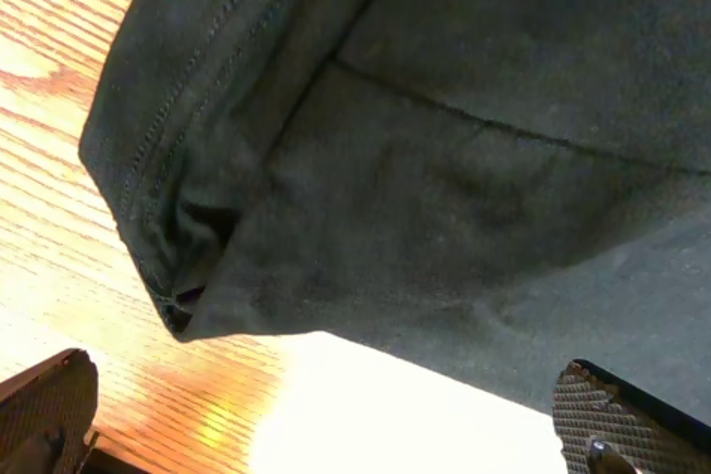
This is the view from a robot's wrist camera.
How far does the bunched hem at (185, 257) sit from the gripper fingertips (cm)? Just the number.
8.1
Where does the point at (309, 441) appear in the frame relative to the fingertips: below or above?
below
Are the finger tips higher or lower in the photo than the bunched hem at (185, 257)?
lower
